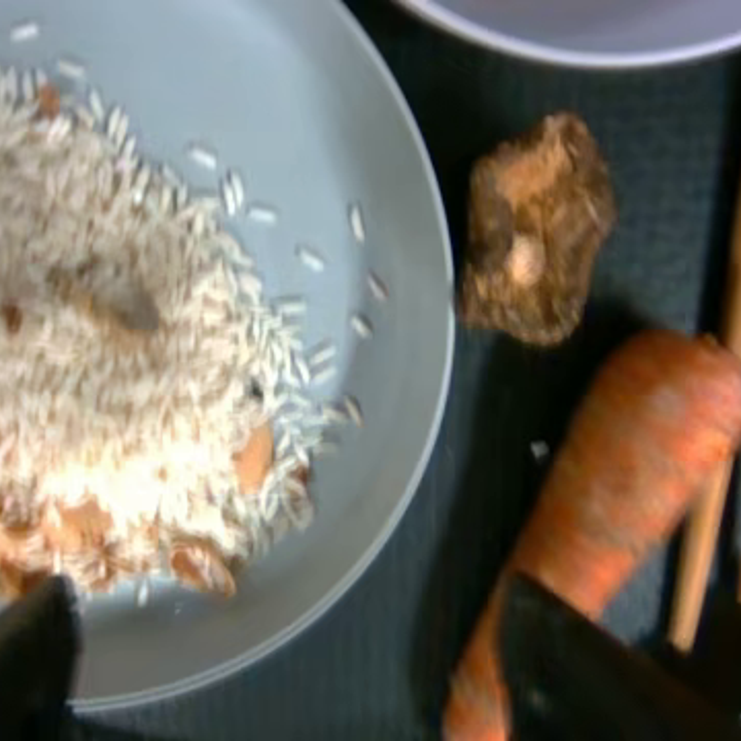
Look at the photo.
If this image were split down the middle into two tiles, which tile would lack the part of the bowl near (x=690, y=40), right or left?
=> left
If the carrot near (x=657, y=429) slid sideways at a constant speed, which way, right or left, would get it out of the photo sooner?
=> right
